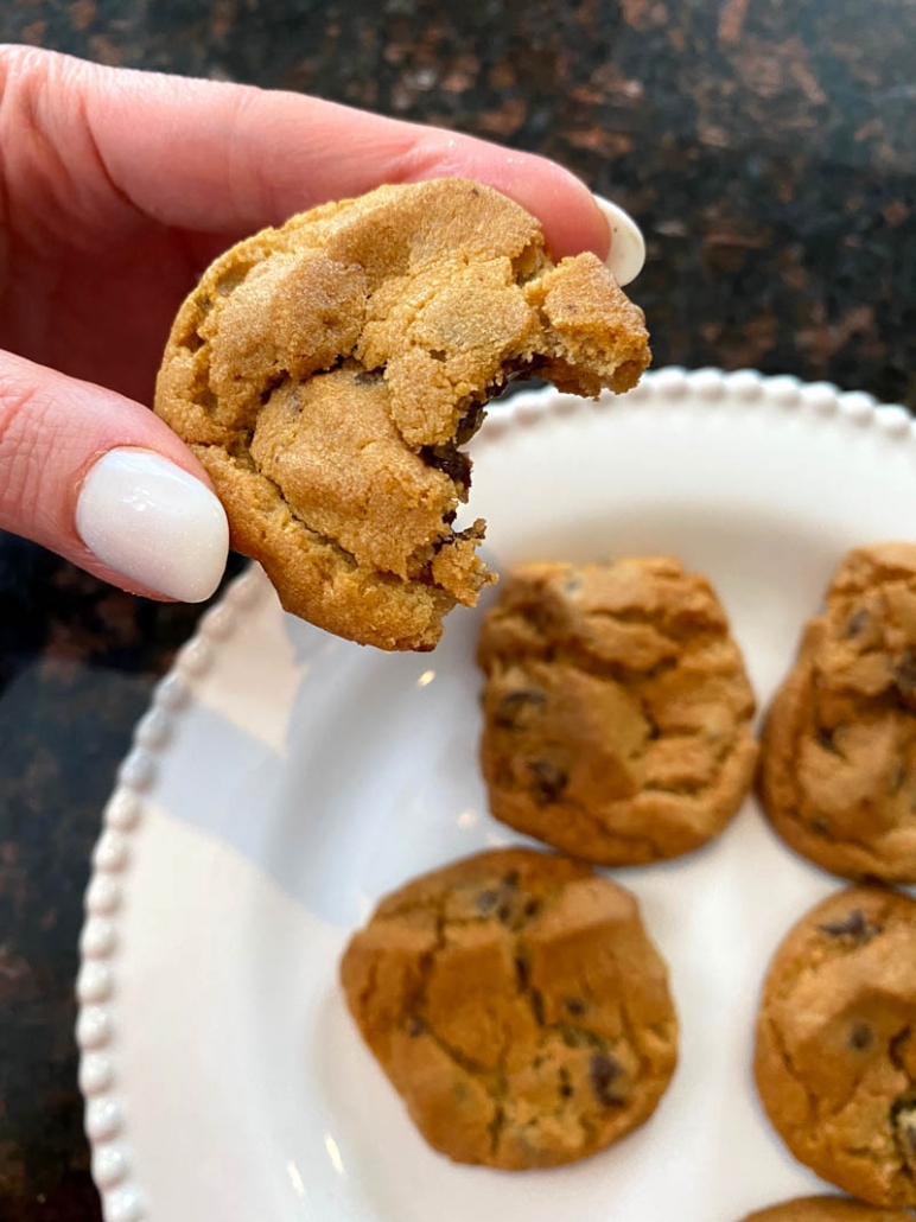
**What's the distance to the cookie on plate edge near x=514, y=1010 from the camera position?
(A) 15 in
(B) 9 in**
(B) 9 in

**How far do you reckon the cookie on plate edge near x=514, y=1010 is from the spot at x=795, y=112?
(A) 7 in
(B) 4 in
(C) 2 in**
(A) 7 in

**how far between the spot at x=646, y=745 and the spot at x=260, y=954
(A) 3 in
(B) 9 in
(C) 5 in**
(A) 3 in

**Depth reading at the spot at x=646, y=745?
(A) 5 in
(B) 3 in
(C) 17 in
(D) 9 in**
(D) 9 in

**Distance of the spot at x=133, y=1039 from the lens?
(A) 8 in
(B) 32 in
(C) 16 in**
(A) 8 in

**Depth of the spot at x=260, y=954 from the viewer?
(A) 9 in
(B) 4 in**
(A) 9 in

**Depth estimate for the spot at x=795, y=112, please.
(A) 11 in
(B) 2 in
(C) 1 in
(D) 5 in**
(A) 11 in

